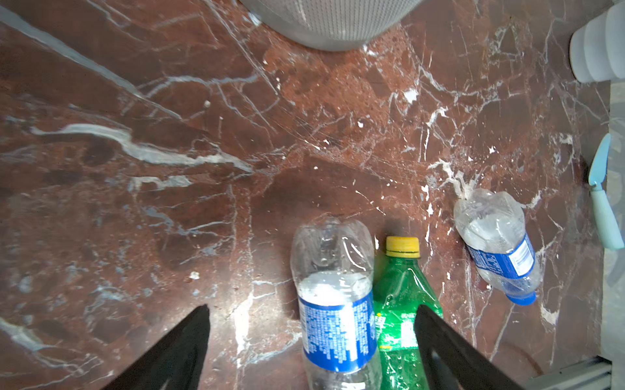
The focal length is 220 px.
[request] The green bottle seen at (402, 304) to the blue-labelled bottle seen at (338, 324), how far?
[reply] about 3.5 inches
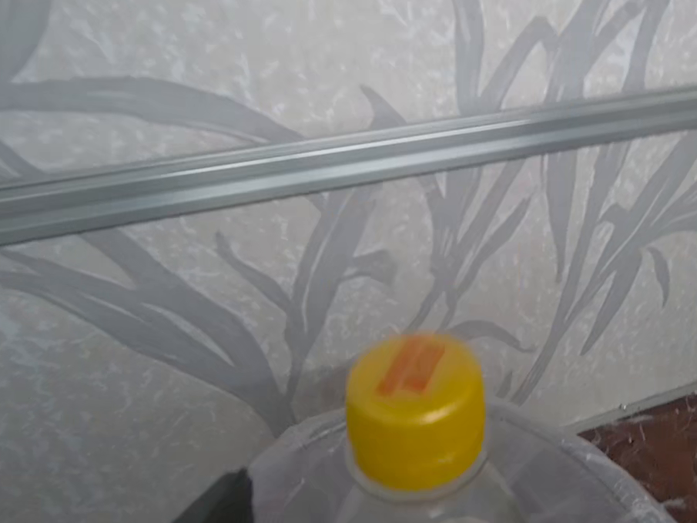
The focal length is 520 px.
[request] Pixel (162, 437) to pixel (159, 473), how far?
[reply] about 1.7 inches
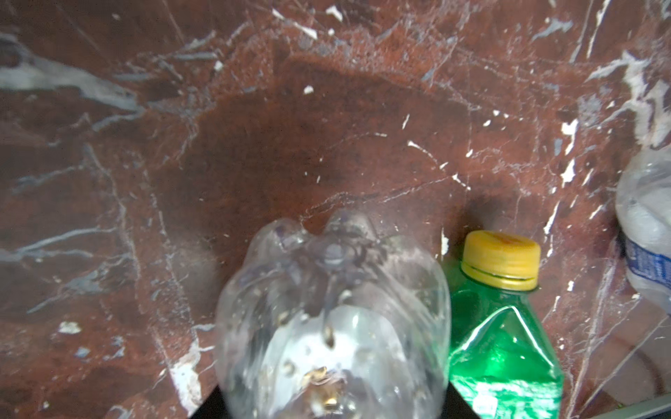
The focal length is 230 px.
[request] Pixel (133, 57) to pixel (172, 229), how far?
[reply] about 2.1 inches
